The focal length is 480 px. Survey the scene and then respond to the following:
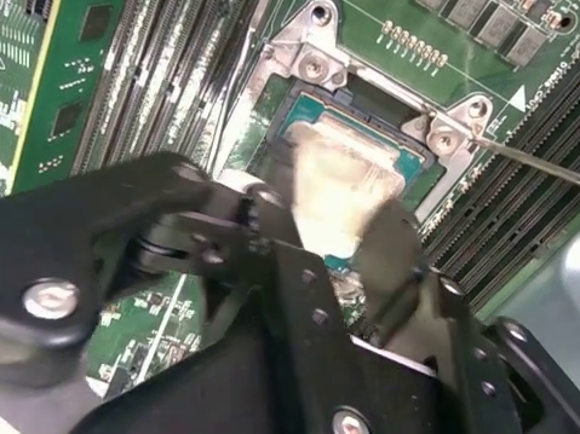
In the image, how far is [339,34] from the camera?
137mm

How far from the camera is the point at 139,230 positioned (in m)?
0.095

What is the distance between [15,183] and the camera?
131mm

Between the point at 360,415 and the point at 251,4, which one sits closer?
the point at 360,415

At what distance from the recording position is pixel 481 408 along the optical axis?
7.8 centimetres

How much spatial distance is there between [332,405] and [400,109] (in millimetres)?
106

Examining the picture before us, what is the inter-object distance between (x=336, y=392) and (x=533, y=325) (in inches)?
5.39

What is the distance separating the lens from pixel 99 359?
8.56 inches

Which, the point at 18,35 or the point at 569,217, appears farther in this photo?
the point at 569,217

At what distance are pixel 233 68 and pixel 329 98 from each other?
0.030m

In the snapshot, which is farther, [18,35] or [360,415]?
[18,35]

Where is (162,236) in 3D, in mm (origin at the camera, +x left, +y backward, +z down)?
(25, -97, 4)

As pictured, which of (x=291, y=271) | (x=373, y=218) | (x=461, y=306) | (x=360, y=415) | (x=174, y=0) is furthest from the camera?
(x=373, y=218)

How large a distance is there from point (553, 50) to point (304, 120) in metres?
0.075

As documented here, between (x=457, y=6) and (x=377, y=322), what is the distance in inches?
3.53

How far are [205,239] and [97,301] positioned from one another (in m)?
0.033

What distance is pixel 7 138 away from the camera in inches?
6.30

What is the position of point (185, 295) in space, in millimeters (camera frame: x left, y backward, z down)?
(42, -194, 32)

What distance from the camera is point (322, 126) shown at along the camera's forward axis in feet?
0.481

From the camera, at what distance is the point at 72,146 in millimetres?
151

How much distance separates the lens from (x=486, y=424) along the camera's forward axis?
0.075m

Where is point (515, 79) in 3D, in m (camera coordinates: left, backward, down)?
(-0.067, -0.142, -0.041)

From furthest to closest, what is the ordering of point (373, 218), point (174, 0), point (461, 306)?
point (373, 218), point (174, 0), point (461, 306)
